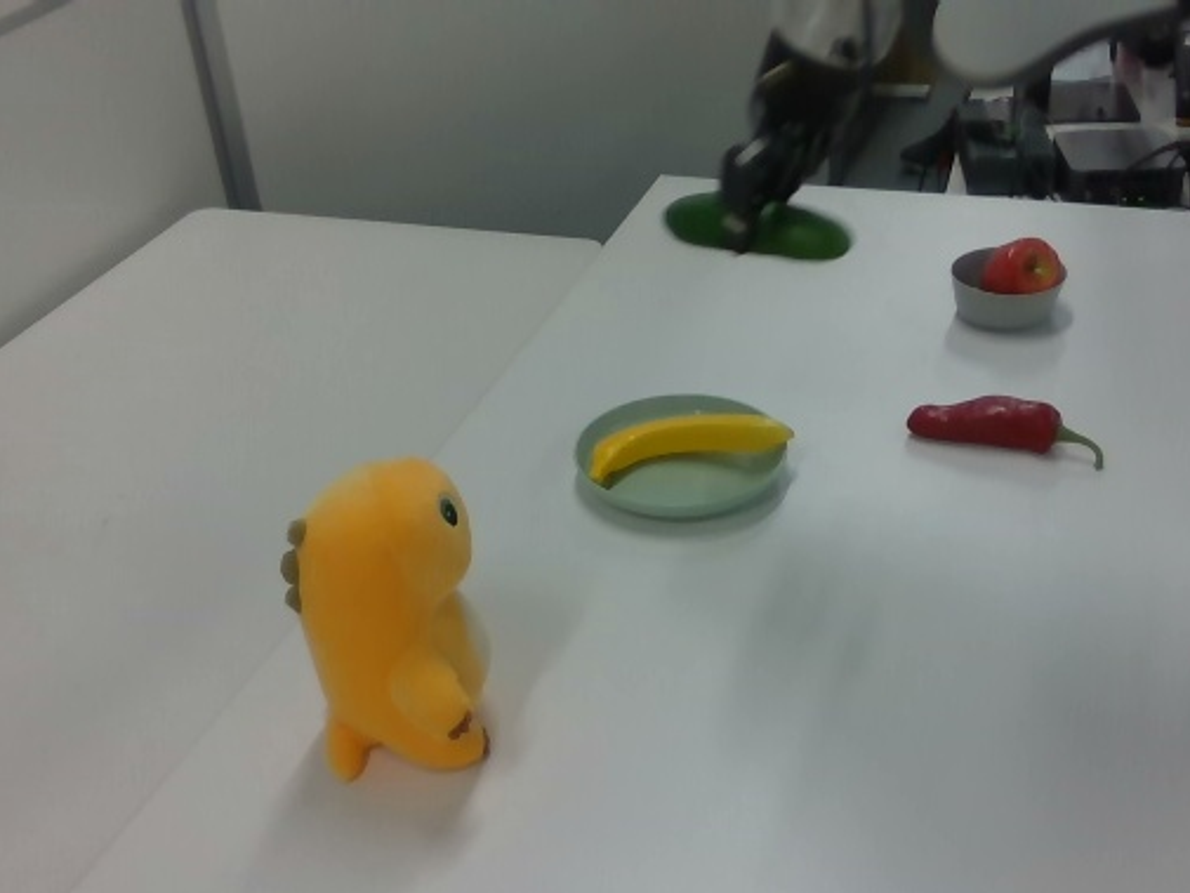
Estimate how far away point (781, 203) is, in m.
1.129
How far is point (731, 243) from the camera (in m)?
1.107
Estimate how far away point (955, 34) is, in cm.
84.4
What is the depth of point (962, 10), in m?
0.834
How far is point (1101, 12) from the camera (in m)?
0.825
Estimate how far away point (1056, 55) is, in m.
0.848
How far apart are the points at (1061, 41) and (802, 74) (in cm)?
20.2
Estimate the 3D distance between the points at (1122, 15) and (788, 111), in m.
0.250
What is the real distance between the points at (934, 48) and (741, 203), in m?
0.218
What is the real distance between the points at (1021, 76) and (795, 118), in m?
0.191
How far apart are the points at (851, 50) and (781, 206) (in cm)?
18.5
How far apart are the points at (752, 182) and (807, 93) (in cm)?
7.2
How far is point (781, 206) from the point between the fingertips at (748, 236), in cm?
3.4
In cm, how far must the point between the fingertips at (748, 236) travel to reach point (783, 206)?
3.6
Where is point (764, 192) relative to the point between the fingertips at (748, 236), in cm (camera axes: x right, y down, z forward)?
0.4, -1.8, -6.8
